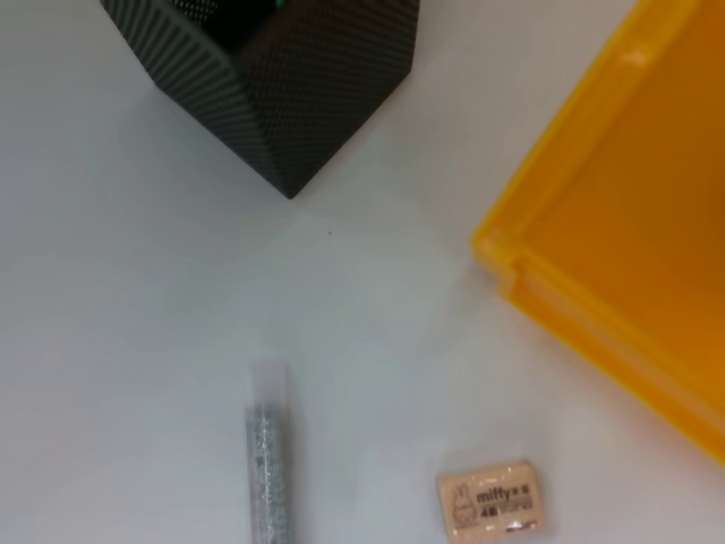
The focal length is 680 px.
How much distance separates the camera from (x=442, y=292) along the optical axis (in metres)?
0.250

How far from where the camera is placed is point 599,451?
0.788 ft

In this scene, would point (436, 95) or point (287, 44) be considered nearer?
point (287, 44)

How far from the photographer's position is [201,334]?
0.811ft

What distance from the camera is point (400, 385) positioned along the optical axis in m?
0.244

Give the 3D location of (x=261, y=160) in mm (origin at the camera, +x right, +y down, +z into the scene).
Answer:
(-37, -38, 230)

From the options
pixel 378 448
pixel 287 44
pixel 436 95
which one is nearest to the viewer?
pixel 287 44

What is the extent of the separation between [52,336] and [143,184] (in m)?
0.063

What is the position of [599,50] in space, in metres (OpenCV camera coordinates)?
(0.089, -0.087, 0.268)

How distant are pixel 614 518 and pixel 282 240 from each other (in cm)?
15.1

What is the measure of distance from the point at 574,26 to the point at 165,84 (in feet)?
0.515

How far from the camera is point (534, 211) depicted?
18.0cm

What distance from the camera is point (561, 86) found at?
26.5cm

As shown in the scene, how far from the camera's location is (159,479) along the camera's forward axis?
23.8cm

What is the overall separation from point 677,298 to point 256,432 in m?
0.155

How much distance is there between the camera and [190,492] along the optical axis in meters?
0.237

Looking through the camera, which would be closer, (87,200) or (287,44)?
(287,44)

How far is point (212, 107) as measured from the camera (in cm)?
21.6

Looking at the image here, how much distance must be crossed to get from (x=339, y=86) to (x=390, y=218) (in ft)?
0.193

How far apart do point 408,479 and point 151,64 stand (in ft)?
0.546

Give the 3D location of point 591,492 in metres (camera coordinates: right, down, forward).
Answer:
(0.076, 0.075, 0.238)

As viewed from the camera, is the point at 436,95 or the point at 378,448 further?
the point at 436,95

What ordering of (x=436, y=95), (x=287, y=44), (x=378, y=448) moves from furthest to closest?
(x=436, y=95), (x=378, y=448), (x=287, y=44)
